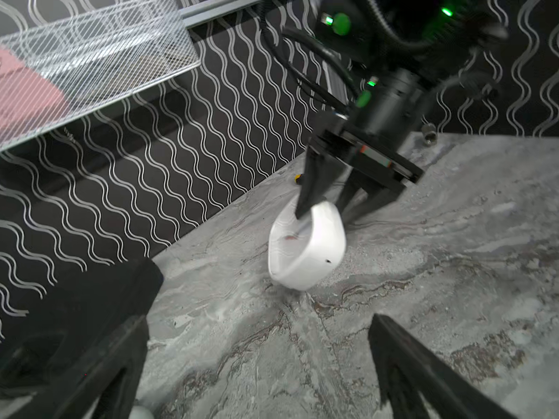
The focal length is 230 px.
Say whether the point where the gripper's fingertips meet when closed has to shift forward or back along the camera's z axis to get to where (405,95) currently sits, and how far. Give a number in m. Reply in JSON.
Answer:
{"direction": "forward", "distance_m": 0.103}

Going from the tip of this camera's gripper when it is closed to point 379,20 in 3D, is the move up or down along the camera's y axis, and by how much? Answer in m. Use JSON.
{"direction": "up", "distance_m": 0.187}

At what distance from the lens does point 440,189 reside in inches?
16.76

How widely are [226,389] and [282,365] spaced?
6.9 cm

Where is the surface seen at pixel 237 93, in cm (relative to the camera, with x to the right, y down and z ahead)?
(-11.3, -28.7, 59.6)

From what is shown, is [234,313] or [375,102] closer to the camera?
[375,102]

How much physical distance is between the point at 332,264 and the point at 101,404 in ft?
0.62

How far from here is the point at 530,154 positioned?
1.399 feet

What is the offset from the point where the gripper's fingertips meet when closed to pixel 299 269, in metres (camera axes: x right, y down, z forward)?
(0.026, 0.008, 0.135)

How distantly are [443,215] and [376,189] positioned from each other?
22.3cm

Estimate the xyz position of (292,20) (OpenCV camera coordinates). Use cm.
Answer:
(3.4, -49.3, 63.4)

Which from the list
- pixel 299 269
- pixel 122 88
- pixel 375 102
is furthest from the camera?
pixel 122 88

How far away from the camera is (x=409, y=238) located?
1.194ft

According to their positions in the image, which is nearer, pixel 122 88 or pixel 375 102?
pixel 375 102

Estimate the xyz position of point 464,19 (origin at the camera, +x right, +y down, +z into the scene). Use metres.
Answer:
(0.133, -0.129, 0.176)

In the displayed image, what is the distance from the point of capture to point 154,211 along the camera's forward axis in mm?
542

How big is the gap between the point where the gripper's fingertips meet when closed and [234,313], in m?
0.28

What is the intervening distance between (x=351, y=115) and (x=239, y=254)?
1.029ft

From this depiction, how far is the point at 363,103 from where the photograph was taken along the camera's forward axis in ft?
0.69

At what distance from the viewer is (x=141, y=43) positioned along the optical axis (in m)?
0.34

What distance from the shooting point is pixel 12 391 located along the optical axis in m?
0.32

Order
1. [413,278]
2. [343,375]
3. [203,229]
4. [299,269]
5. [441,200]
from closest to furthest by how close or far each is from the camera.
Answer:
[299,269] → [343,375] → [413,278] → [441,200] → [203,229]

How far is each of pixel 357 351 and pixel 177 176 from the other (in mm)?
495

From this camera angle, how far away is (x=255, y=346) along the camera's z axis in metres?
0.30

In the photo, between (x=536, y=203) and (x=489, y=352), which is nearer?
(x=489, y=352)

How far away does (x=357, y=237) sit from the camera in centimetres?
39.5

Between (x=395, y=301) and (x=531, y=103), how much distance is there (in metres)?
0.46
